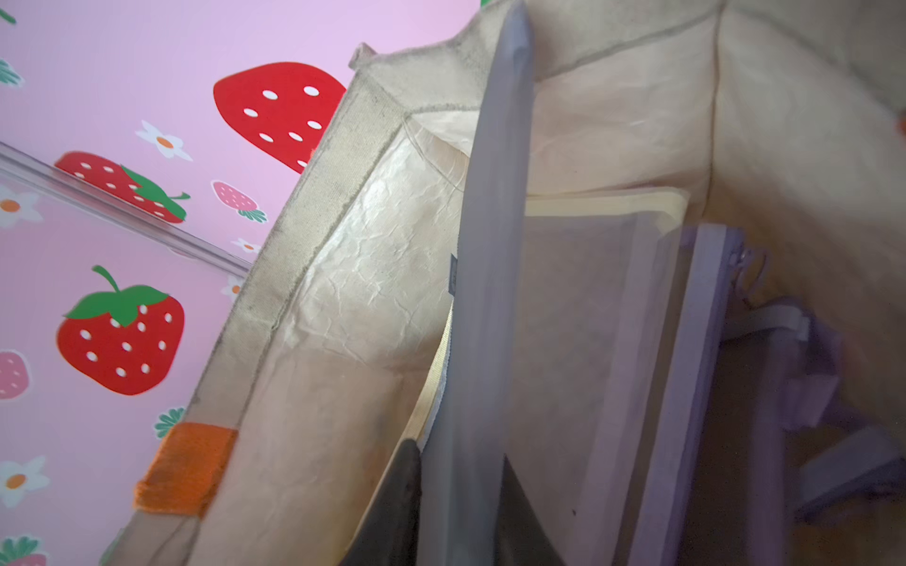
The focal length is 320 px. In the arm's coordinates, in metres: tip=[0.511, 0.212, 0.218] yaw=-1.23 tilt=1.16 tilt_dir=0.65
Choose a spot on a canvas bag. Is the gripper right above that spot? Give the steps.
Canvas bag: pixel (737, 103)
Going straight down, the gripper lands at: (532, 476)
Error right in the picture ≈ 0.103 m
Error up in the picture ≈ 0.085 m
Picture right, in the arm's axes = (cos(yaw), sin(yaw)) = (cos(-1.23), sin(-1.23)) = (0.334, -0.942)
Picture up, in the arm's axes = (-sin(yaw), cos(yaw)) = (0.942, 0.334)
Move = error right × picture right + error up × picture up = 0.103 × (0.334, -0.942) + 0.085 × (0.942, 0.334) = (0.114, -0.069) m
Goal = tip + move = (0.511, 0.212) + (0.114, -0.069) = (0.625, 0.143) m
Distance to move = √(0.114² + (-0.069)²) = 0.133 m
Lined up (within 0.02 m)? 0.133 ≥ 0.02, so no
